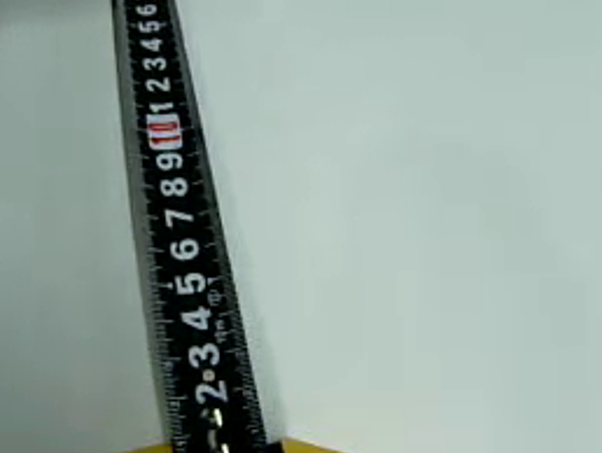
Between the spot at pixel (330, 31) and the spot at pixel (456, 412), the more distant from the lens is the spot at pixel (330, 31).
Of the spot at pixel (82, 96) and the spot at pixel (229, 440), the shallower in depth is the spot at pixel (229, 440).
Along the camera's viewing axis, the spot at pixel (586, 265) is 15.4 centimeters out.
